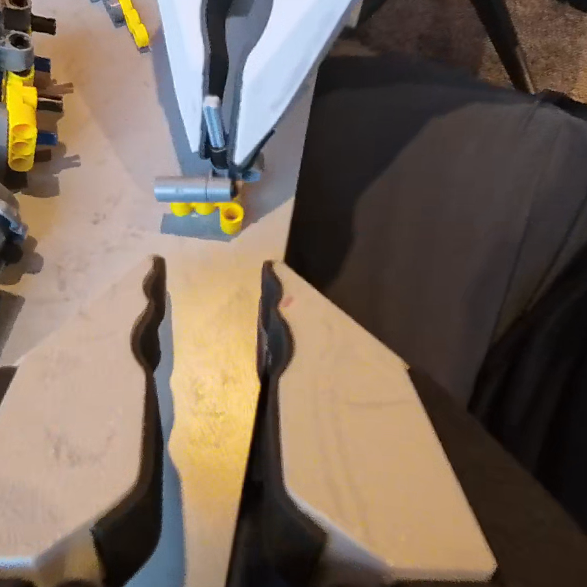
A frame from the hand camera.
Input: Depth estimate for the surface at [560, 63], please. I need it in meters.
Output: Approximately 1.160 m.
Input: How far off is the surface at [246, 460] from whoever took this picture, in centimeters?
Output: That's 14.8 cm.
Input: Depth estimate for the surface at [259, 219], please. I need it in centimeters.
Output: Around 17.7 cm.
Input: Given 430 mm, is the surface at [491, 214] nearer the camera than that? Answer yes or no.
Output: Yes.
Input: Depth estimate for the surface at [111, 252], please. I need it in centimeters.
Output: Looks like 16.5 cm.
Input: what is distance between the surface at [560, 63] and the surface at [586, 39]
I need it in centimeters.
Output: They're about 8.8 cm apart.
